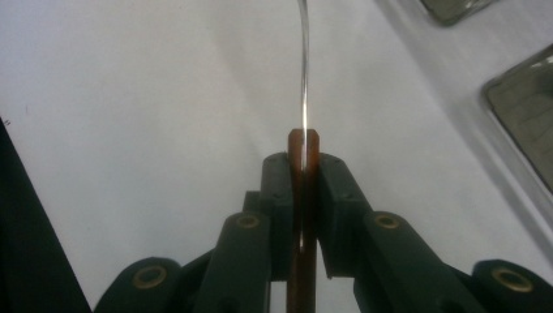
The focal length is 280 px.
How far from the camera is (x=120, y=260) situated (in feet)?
0.476

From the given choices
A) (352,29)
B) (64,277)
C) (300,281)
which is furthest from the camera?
(352,29)

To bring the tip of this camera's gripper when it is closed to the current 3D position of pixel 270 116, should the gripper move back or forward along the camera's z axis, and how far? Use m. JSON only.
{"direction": "forward", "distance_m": 0.047}

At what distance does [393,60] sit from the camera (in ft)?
0.548

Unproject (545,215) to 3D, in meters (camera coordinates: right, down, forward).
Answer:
(0.148, 0.033, 0.155)

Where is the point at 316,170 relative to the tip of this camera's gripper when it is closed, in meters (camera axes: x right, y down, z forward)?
(0.003, -0.003, -0.028)

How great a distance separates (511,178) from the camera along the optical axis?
0.158 meters

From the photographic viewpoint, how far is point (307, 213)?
0.268 feet

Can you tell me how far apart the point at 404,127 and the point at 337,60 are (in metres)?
0.055

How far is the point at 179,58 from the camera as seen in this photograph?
16.3cm

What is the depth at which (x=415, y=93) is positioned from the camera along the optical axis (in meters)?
0.164

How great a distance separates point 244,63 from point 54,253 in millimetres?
143

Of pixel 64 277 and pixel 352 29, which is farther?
pixel 352 29

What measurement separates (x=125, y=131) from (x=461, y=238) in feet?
0.628

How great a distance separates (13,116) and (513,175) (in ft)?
0.915

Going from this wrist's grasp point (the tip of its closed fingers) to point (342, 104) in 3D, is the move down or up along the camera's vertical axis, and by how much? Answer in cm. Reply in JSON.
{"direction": "up", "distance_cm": 3.6}

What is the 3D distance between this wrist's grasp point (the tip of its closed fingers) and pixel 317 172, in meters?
0.029

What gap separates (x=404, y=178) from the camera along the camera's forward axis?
6.15 inches

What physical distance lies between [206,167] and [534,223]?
0.595ft

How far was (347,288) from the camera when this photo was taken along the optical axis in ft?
0.476

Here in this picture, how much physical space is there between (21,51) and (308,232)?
191mm

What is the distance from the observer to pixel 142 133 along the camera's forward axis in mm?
155

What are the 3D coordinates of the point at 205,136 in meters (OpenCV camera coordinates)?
(-0.039, -0.011, 0.156)

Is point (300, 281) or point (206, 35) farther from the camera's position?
point (206, 35)

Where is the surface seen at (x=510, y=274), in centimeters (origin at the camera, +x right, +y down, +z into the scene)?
(4.4, 2.2, 5.2)

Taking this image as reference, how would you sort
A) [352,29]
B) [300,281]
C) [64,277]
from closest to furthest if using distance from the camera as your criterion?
[300,281], [64,277], [352,29]

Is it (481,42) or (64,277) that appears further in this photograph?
(481,42)
